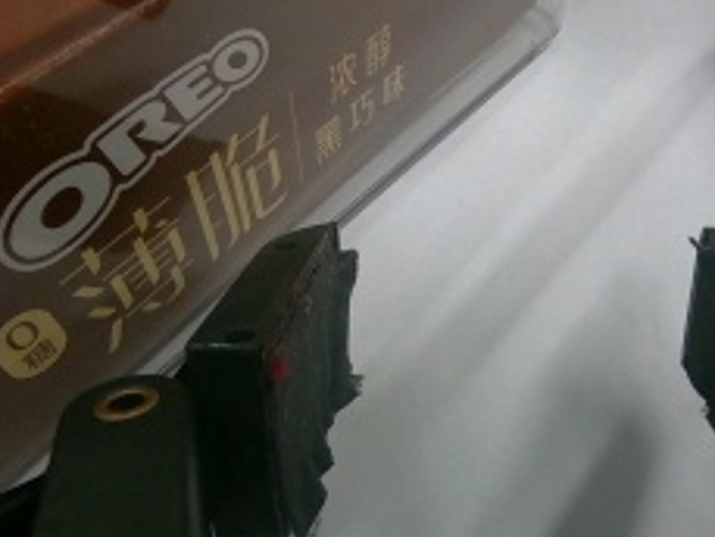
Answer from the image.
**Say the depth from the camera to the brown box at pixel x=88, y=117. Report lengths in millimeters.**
79

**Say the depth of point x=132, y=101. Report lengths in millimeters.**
82

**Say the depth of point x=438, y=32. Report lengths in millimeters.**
128

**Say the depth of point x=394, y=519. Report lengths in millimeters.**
106

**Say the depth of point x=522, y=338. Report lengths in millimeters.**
121

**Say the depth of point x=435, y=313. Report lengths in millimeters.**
125

